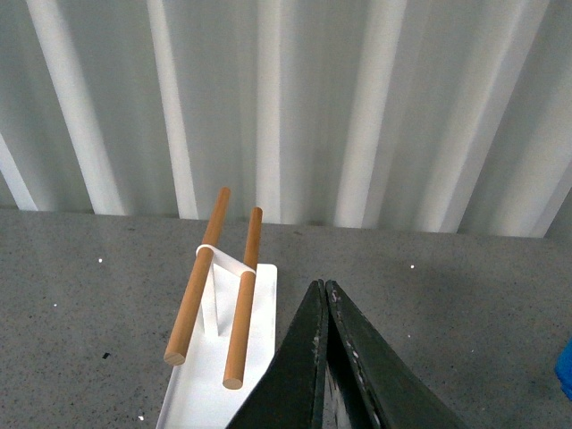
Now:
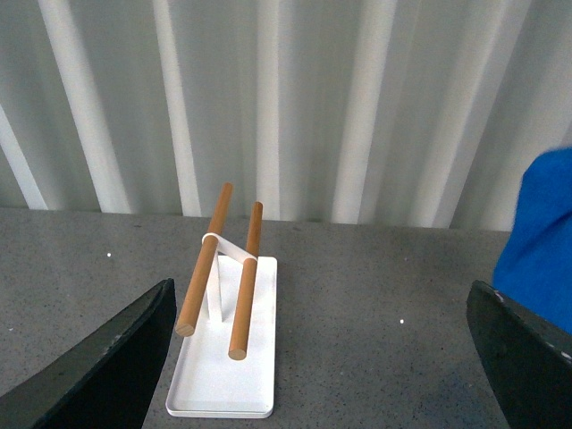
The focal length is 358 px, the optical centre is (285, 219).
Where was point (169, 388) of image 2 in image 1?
[160, 411]
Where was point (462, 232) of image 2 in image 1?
[471, 238]
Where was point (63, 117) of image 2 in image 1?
[53, 114]
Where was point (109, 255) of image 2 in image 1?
[100, 260]
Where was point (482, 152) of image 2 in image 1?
[493, 154]
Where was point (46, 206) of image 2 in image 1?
[36, 207]
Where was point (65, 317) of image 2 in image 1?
[51, 330]
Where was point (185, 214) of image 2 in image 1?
[181, 217]
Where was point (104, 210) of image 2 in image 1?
[96, 211]
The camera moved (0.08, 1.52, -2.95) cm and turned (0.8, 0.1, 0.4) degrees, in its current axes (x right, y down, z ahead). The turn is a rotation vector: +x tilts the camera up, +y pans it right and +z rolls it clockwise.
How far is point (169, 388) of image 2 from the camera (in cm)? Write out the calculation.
In image 1: (160, 411)
Lens distortion: small
With the camera's turn undone = (160, 411) rotated by (-0.8, -0.1, -0.4) degrees = (160, 418)
Disparity in y = 418 − 388 = 30 px
Pixels from centre = 418 − 219 = 199 px
Depth = (focal length × move down − pixels from centre × move ahead) ÷ disparity = (358 × 1.52 − 199 × (-2.95)) ÷ 30 = (544.16 − (-587.05)) ÷ 30 = 1131.21 ÷ 30 = 37.7 cm
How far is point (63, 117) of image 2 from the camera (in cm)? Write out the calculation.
In image 1: (53, 114)
Lens distortion: small
With the camera's turn undone = (53, 114) rotated by (-0.8, -0.1, -0.4) degrees = (52, 121)
Disparity in x = 52 − 63 = -11 px
Pixels from centre = 52 − 285 = -233 px
Depth = (focal length × move right − pixels from centre × move ahead) ÷ disparity = (358 × 0.08 − (-233) × (-2.95)) ÷ (-11) = (28.64 − 687.35) ÷ (-11) = -658.71 ÷ (-11) = 59.9 cm
